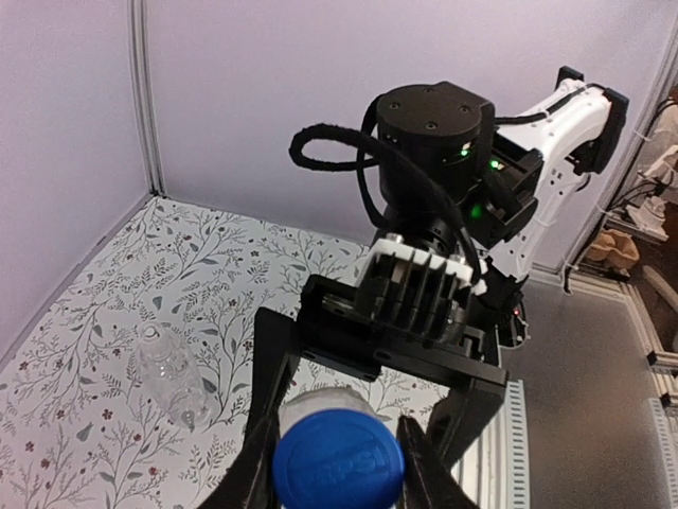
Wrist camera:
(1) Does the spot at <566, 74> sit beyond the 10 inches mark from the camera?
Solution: yes
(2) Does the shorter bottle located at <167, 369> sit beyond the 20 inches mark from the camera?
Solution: no
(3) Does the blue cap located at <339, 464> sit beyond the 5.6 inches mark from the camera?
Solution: no
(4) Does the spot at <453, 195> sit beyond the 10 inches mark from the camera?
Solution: no
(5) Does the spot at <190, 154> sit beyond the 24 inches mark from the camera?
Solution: yes
